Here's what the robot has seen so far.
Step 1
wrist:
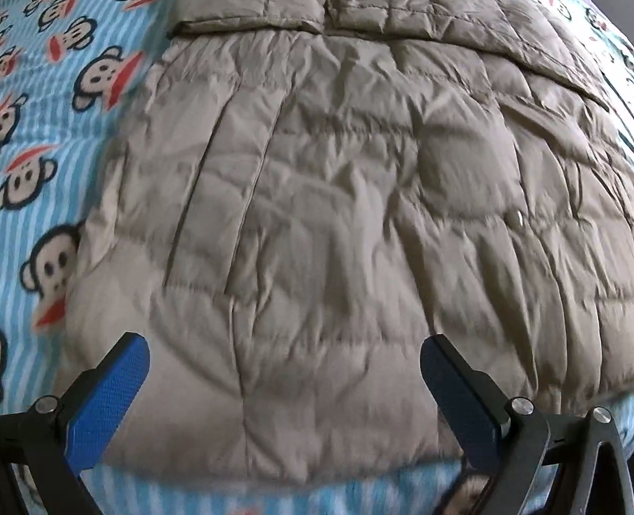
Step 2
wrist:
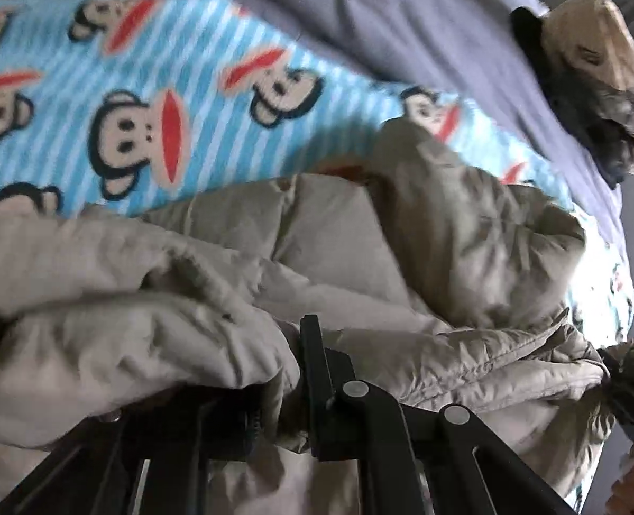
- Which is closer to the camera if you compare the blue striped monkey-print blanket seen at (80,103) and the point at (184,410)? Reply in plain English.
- Going with the point at (184,410).
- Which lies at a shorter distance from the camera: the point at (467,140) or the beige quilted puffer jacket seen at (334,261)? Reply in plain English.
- The beige quilted puffer jacket seen at (334,261).
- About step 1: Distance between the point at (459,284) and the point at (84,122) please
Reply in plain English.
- Just about 307 mm.
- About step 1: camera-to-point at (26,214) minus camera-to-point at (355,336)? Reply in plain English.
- The point at (26,214) is farther by 23 mm.
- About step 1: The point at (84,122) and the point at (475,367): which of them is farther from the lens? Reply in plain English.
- It would be the point at (84,122).
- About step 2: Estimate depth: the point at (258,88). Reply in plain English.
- Roughly 205 mm from the viewpoint.
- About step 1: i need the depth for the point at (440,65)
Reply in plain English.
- The camera is 216 mm from the point at (440,65).
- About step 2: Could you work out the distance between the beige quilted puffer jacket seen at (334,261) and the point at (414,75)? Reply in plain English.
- Just about 216 mm.
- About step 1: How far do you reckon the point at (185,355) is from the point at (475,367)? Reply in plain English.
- It comes to 147 mm.
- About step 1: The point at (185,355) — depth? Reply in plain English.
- Roughly 143 mm.
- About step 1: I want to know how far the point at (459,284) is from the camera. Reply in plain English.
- The point at (459,284) sits about 167 mm away.
